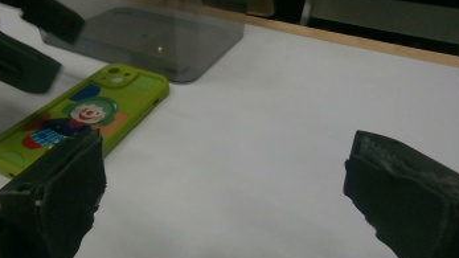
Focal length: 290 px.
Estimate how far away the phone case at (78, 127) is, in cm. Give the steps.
Physical size ≈ 15.2 cm
Edge pixels: (5, 175), (160, 75)
Size in pixels = √((160 − 5)² + (175 − 75)²) = 184 px
Depth = focal length × physical size ÷ size in pixels = 290 × 15.2 ÷ 184 = 24.0 cm
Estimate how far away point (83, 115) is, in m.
0.234
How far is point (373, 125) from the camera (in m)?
0.250
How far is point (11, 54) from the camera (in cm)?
14.6
